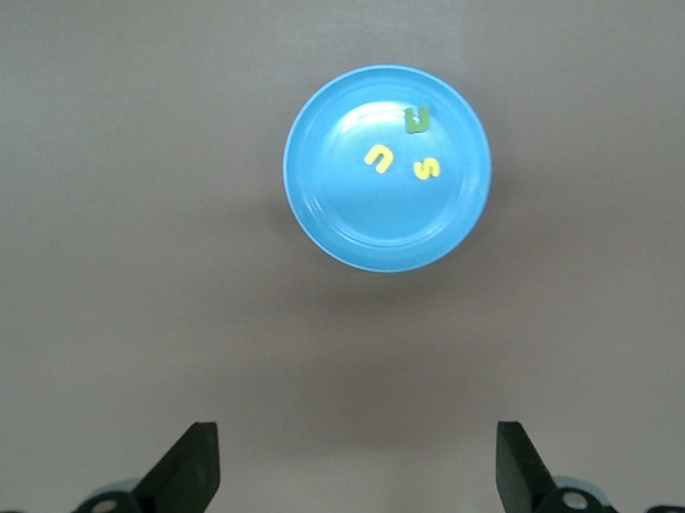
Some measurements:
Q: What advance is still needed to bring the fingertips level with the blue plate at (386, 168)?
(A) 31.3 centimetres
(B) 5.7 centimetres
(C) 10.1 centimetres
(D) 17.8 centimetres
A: (A) 31.3 centimetres
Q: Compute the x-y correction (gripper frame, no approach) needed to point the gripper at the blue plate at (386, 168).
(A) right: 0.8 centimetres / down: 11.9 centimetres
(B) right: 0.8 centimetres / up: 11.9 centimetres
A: (B) right: 0.8 centimetres / up: 11.9 centimetres
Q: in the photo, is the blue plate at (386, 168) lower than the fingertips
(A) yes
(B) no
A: (B) no
